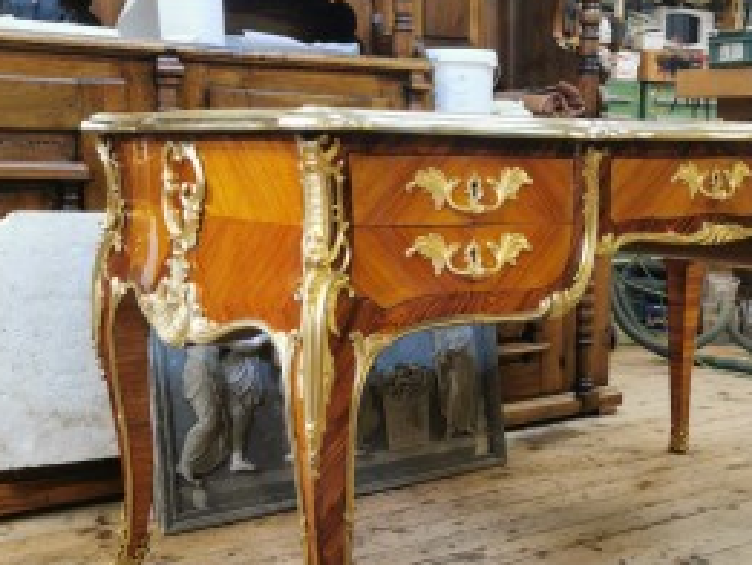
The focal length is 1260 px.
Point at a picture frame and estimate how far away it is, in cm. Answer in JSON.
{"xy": [252, 422], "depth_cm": 230.6}
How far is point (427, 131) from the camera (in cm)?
153.8
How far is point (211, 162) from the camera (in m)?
1.625
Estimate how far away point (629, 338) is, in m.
3.916
